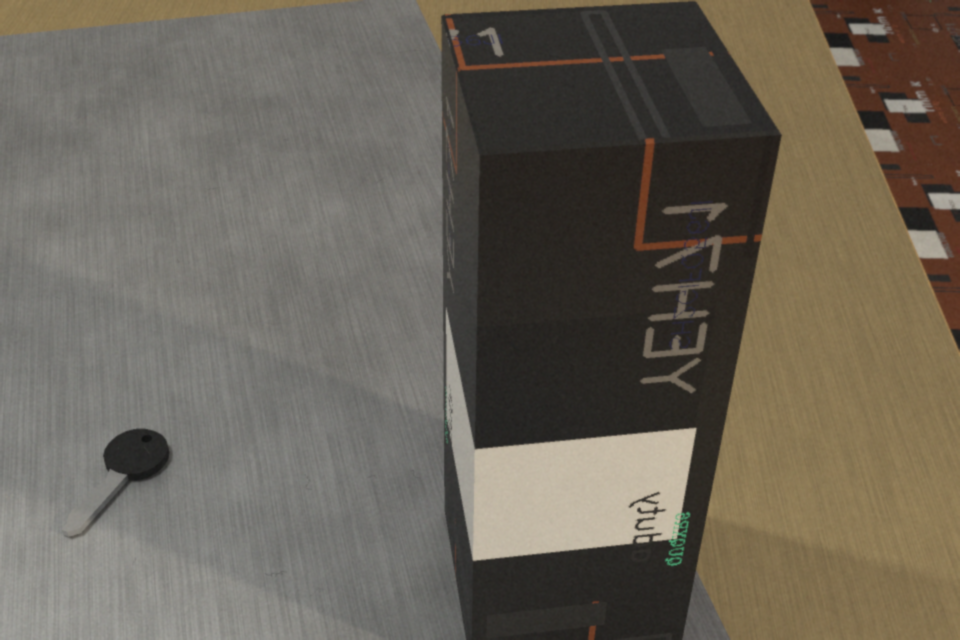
Question: how far between the key at <121, 468> and the box at <591, 308>
A: 14.0 cm B: 21.9 cm
Answer: B

Question: From the point at <529, 460>, how far is the point at <530, 148>?
A: 6.6 cm B: 19.8 cm C: 9.5 cm D: 13.7 cm
Answer: C

Question: Range to the box at <591, 308>?
A: 29.1 cm B: 15.8 cm
Answer: A

